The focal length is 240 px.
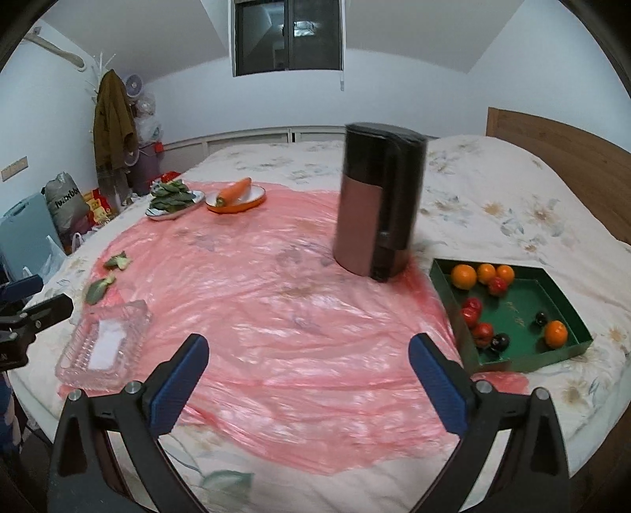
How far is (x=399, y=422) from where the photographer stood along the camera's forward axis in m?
0.176

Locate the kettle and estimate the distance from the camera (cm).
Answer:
[376, 201], 33.1 cm

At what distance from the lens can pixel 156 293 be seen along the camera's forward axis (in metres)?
0.344

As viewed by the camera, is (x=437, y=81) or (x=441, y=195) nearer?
(x=441, y=195)

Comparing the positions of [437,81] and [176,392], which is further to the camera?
[437,81]

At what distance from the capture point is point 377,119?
1722 millimetres

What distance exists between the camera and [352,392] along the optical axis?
0.683 ft

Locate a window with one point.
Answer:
(287, 35)

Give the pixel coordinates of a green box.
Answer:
[529,315]

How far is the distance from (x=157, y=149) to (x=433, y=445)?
2639mm

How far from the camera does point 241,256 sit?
423 mm

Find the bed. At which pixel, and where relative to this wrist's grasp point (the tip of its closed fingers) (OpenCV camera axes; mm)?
(492, 189), offset (635, -296, 502)

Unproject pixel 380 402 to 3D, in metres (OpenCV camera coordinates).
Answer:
(0.068, 0.130, 0.196)

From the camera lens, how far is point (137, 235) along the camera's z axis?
0.492m

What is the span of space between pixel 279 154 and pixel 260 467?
1264mm

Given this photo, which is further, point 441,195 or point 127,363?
point 441,195

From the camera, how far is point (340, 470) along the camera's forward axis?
0.488 feet

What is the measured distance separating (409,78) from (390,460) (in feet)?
7.518

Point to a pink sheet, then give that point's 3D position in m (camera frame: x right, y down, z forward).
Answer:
(299,323), at (-0.011, 0.072, 0.293)

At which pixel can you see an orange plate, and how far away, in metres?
[236, 207], 0.589 metres

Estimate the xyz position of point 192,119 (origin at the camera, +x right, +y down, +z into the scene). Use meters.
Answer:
(-1.067, -1.330, 1.753)

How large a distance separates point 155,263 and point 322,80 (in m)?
1.944

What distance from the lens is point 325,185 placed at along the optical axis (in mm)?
724
